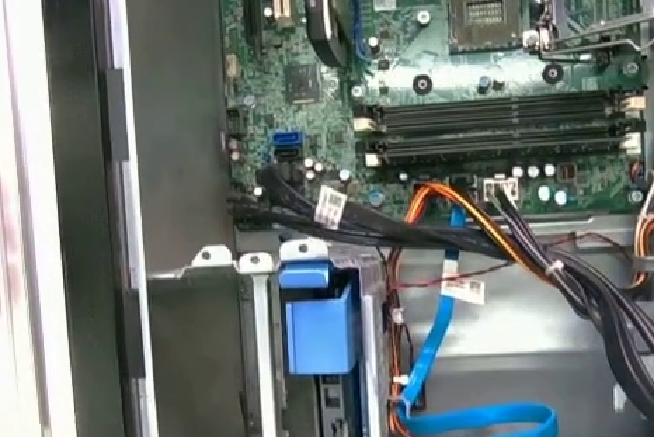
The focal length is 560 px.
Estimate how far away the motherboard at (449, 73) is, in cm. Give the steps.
Actual size ≈ 24.5 cm
Edge pixels: (226, 73), (644, 73)
Apparent size = 644 − 226 = 418 px
Depth = focal length × actual size ÷ apparent size = 560 × 24.5 ÷ 418 = 32.8 cm
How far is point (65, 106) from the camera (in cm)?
18.8
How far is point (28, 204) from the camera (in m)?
0.382
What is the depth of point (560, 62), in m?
0.321
